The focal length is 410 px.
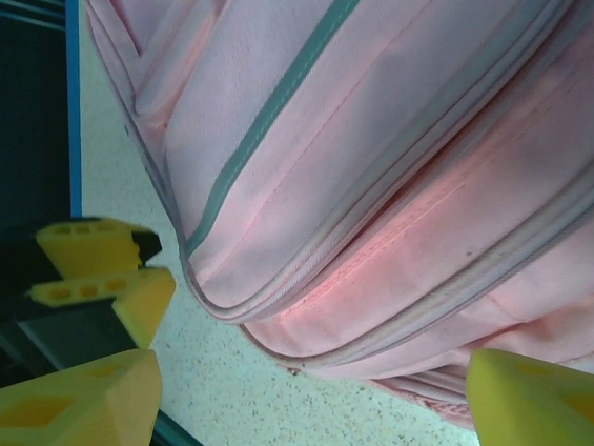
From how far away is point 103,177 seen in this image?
55.9 centimetres

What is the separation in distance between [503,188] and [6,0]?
2.428 feet

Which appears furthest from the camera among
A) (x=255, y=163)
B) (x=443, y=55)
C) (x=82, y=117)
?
(x=82, y=117)

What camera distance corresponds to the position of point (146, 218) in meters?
0.481

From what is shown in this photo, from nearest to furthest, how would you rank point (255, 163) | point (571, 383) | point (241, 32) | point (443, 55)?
point (571, 383)
point (443, 55)
point (255, 163)
point (241, 32)

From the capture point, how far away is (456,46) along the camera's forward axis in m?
0.118

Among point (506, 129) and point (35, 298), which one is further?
point (35, 298)

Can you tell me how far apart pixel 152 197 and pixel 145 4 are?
231 mm

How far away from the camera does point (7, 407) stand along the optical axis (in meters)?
0.069

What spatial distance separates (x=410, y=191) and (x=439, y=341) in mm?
62

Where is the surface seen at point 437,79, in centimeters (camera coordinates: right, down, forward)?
(4.3, -4.4, 12.3)

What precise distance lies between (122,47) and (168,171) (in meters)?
0.118

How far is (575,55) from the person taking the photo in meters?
0.109

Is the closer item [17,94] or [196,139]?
[196,139]

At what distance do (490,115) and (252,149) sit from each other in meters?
0.092

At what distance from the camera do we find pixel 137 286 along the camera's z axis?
0.649ft

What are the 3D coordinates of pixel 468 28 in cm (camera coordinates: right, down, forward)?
(5.0, -5.6, 11.6)

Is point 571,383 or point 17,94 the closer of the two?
point 571,383

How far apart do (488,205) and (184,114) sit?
17.6 centimetres

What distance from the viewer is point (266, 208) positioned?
17.4 centimetres

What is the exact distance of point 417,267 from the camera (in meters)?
0.146

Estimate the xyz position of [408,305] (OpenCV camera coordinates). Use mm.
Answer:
(41, 30, 151)

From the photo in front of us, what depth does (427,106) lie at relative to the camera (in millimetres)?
126
